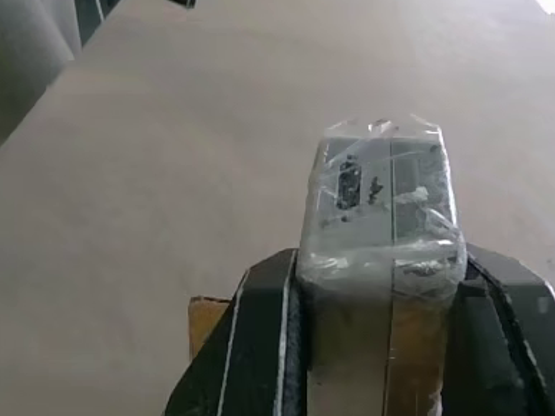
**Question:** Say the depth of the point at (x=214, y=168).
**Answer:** Roughly 281 millimeters

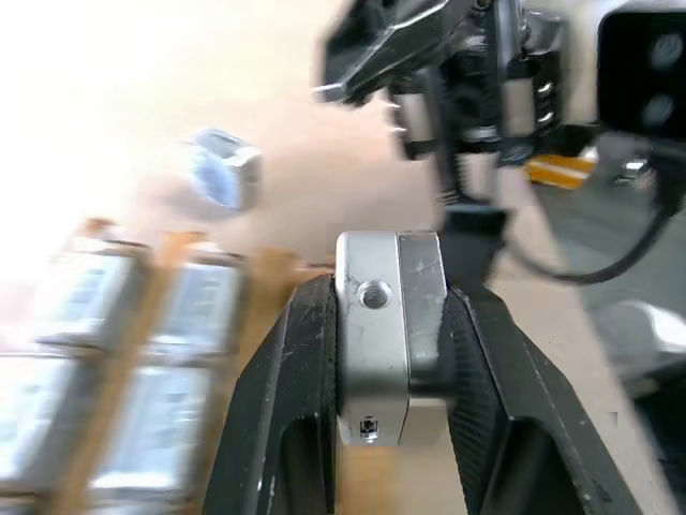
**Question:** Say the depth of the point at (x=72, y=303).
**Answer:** Roughly 160 millimeters

